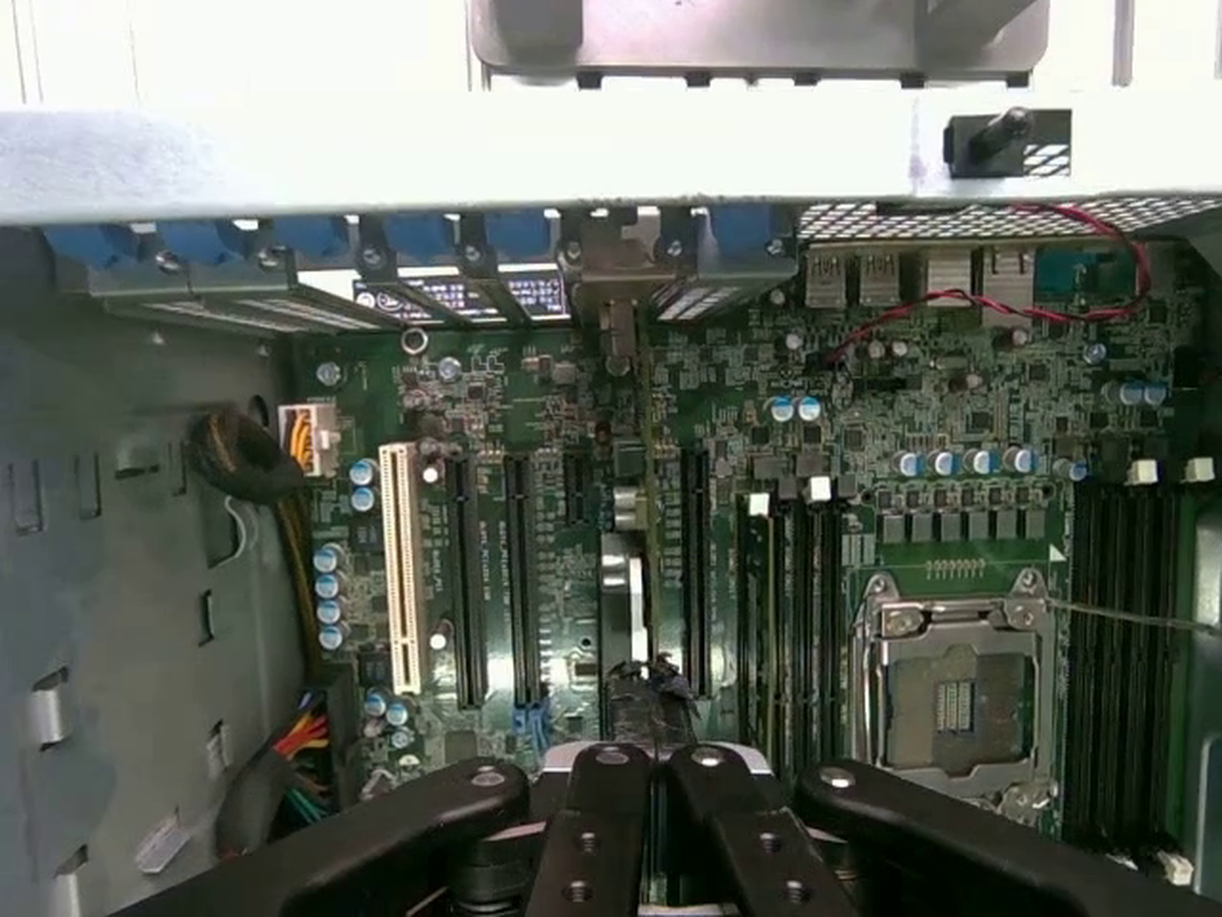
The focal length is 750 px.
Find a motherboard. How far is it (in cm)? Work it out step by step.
Position in the image: (787, 520)
Edge pixels: (311, 494), (1077, 547)
Size in the image = sqrt((1077 - 311)^2 + (547 - 494)^2) = 768 px
Physical size: about 27.7 cm
Distance = focal length * physical size / size in the image = 750 * 27.7 / 768 = 27.1 cm
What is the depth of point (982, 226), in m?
0.21
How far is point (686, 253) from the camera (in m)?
0.15
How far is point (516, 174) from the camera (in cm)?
11.0
